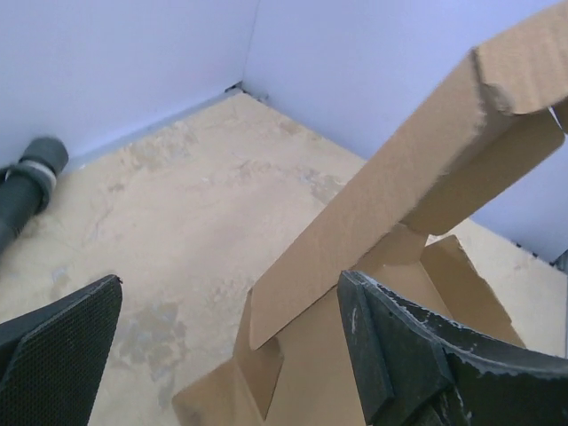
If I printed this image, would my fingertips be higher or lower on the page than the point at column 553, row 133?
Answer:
lower
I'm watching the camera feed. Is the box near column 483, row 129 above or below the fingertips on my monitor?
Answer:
above
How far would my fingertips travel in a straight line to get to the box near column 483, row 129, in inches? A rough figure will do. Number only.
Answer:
4
